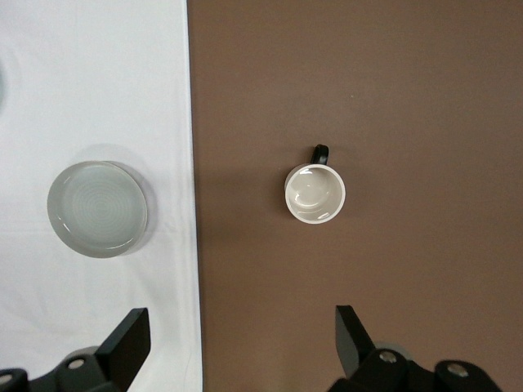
### The round gray plate width? (in inches) No need to be exact.
The round gray plate: about 7 inches.

### Please report the distance between the lens and the round gray plate. (in inches) No need to be exact.
Around 23 inches.

